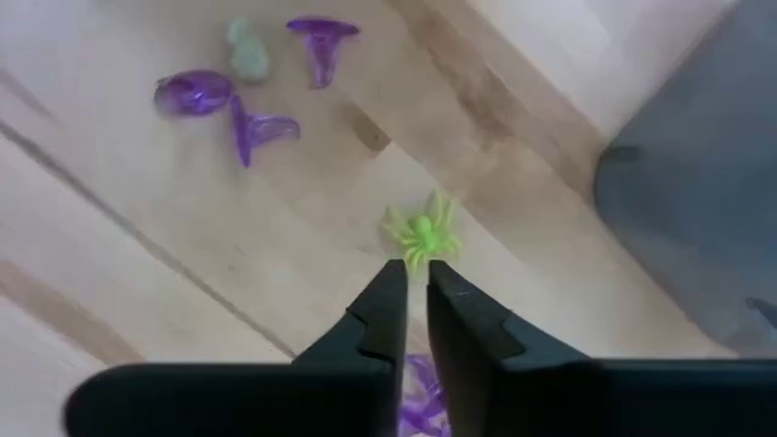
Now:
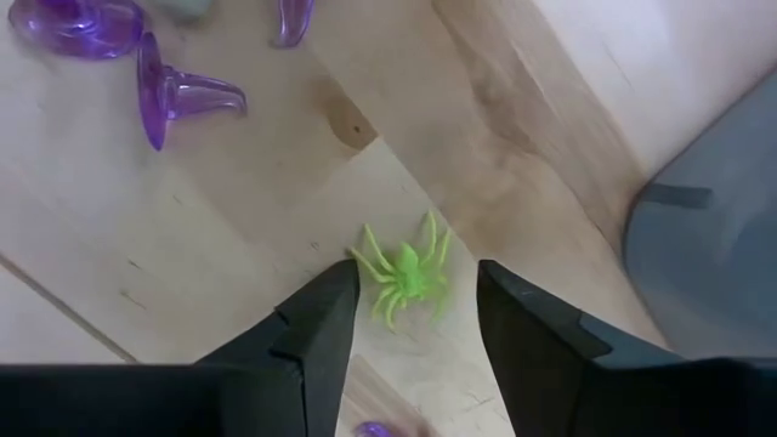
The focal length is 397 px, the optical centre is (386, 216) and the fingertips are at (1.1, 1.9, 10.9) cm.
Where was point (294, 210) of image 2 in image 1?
[339, 199]
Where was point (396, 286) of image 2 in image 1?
[418, 246]
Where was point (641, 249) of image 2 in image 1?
[609, 197]
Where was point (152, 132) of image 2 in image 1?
[242, 157]
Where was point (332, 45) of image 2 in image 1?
[352, 81]
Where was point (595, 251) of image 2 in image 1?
[571, 204]
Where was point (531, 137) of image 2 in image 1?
[508, 125]
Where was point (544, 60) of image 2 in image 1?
[509, 68]
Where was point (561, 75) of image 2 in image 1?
[525, 76]
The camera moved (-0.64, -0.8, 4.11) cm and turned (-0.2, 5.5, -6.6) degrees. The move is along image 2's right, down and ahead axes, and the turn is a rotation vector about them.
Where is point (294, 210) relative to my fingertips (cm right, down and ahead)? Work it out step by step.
In image 1: (339, 199)
Lens distortion: small
Without the rotation = (339, 199) rotated by (0.2, -5.5, 6.6) degrees = (302, 190)
Parallax in y = 190 - 210 = -20 px
Pixels from centre = 190 - 216 = -26 px
Depth = (focal length × move down - pixels from centre × move ahead) / parallax = (397 × (-0.8) - (-26) × 4.11) / (-20) = (-317.6 - (-106.86)) / (-20) = -210.74 / (-20) = 10.5 cm
Right of the camera = (x - centre x) × depth / focal length = (294 - 386) × 10.5 / 397 = -2.4 cm
Down from the camera = (y - centre y) × depth / focal length = (210 - 216) × 10.5 / 397 = -0.2 cm
Offset = (right, down, depth) - fingertips = (-2.4, -0.2, 10.5) - (1.1, 1.9, 10.9) = (-3.5, -2.1, -0.4) cm
Between the fingers? no
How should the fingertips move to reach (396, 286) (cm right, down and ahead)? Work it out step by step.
In image 1: (418, 246)
Lens distortion: small
Without the rotation = (418, 246) rotated by (0.2, -5.5, 6.6) degrees = (376, 246)
Parallax in y = 246 - 286 = -40 px
Pixels from centre = 246 - 216 = 30 px
Depth = (focal length × move down - pixels from centre × move ahead) / parallax = (397 × (-0.8) - 30 × 4.11) / (-40) = (-317.6 - 123.3) / (-40) = -440.9 / (-40) = 11.0 cm
Right of the camera = (x - centre x) × depth / focal length = (396 - 386) × 11.0 / 397 = 0.3 cm
Down from the camera = (y - centre y) × depth / focal length = (286 - 216) × 11.0 / 397 = 1.9 cm
Offset = (right, down, depth) - fingertips = (0.3, 1.9, 11.0) - (1.1, 1.9, 10.9) = (-0.8, 0.0, 0.1) cm
Between the fingers? yes
